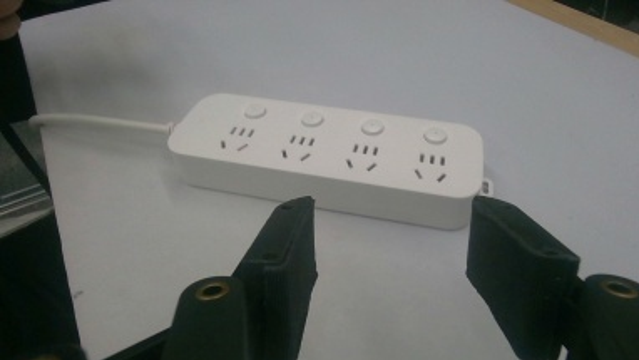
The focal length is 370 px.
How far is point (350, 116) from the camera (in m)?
0.253
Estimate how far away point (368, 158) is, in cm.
22.6
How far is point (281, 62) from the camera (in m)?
0.358
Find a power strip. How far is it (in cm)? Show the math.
Location: (385, 166)
Edges: (172, 130), (482, 182)
Size in the image = √((482 - 172)² + (182 - 130)²) = 314 px
Actual size ≈ 20.3 cm
Depth = focal length × actual size / size in the image = 370 × 20.3 / 314 = 23.9 cm
